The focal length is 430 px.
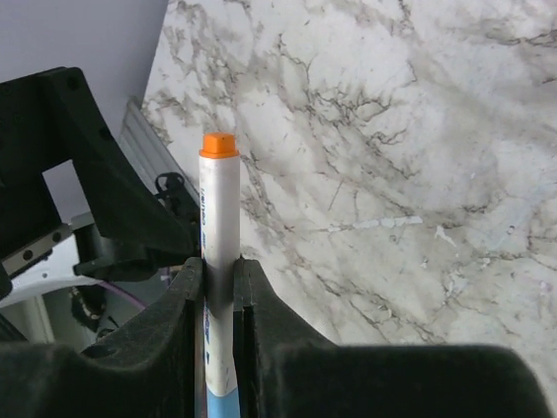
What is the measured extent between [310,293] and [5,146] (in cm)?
28.1

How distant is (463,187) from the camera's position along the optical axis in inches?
11.46

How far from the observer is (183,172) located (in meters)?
0.571

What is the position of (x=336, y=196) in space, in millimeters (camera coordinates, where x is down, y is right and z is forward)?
(-11, 49, 372)

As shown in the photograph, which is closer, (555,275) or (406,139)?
(555,275)

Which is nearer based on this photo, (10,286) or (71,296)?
(10,286)

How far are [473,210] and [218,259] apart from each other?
0.209 m

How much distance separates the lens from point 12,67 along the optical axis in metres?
0.563

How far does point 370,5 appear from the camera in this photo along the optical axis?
336 mm

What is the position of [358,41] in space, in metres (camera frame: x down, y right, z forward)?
(-0.133, 0.063, 0.346)

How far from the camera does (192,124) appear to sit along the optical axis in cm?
54.6

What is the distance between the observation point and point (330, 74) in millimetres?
370

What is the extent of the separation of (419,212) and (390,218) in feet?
0.080

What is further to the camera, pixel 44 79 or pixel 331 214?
pixel 331 214

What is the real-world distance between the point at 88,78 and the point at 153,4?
14.8 cm

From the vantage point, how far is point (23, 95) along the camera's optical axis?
211 mm

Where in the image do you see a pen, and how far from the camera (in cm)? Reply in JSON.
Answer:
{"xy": [219, 209], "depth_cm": 13.4}

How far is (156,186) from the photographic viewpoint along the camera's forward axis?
57.7 cm
